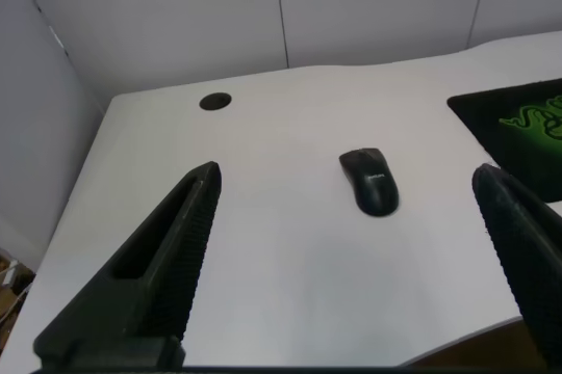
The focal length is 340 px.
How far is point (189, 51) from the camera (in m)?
0.655
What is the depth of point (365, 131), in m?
0.534
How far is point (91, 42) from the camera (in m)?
0.605
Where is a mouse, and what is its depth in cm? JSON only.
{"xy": [363, 162], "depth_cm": 43.7}
